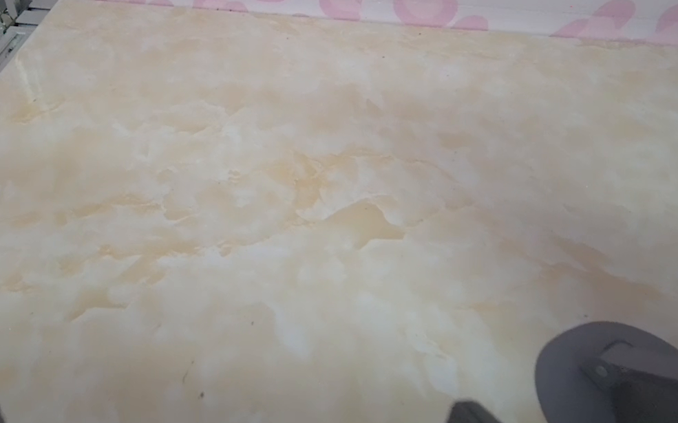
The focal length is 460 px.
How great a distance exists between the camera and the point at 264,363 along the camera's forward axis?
20.8 centimetres

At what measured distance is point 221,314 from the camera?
217 mm

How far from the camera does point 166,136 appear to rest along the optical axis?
0.282 metres

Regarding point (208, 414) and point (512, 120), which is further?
point (512, 120)

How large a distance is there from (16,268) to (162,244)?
0.074 m

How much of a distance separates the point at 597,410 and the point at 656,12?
0.388 m

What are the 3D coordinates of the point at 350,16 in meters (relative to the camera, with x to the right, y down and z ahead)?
(0.007, -0.178, 0.451)

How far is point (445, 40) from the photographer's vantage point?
417 millimetres

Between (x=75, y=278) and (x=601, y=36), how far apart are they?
498 mm

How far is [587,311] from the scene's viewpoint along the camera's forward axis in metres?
0.265

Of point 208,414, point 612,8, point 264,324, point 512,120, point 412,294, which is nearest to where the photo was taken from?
point 208,414

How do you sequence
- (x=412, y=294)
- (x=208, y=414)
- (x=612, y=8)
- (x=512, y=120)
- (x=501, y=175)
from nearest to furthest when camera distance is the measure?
(x=208, y=414) → (x=412, y=294) → (x=501, y=175) → (x=512, y=120) → (x=612, y=8)

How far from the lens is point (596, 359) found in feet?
0.766

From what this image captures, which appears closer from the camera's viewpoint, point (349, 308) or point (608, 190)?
point (349, 308)

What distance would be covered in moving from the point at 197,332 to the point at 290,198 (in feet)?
0.306

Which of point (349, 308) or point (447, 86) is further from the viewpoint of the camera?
point (447, 86)

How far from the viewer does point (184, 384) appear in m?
0.194

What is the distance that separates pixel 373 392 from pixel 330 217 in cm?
9.0

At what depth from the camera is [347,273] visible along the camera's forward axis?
0.247m

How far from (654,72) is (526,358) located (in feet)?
0.978

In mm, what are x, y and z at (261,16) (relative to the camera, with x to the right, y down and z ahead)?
(-70, -164, 399)

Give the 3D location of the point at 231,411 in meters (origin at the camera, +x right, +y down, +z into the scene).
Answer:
(-0.046, 0.077, 0.192)

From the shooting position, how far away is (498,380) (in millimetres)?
230
